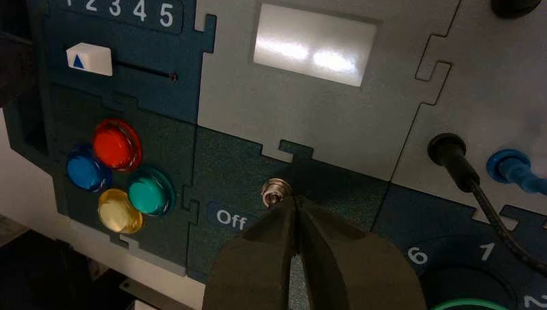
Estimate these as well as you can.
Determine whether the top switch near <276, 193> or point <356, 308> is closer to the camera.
Should be point <356, 308>.

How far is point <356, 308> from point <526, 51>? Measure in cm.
Looks like 10.6 cm.

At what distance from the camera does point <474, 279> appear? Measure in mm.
Approximately 126 mm.

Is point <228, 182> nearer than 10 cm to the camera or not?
No

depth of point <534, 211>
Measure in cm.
About 11.7 cm from the camera.

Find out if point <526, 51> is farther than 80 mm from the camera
Yes

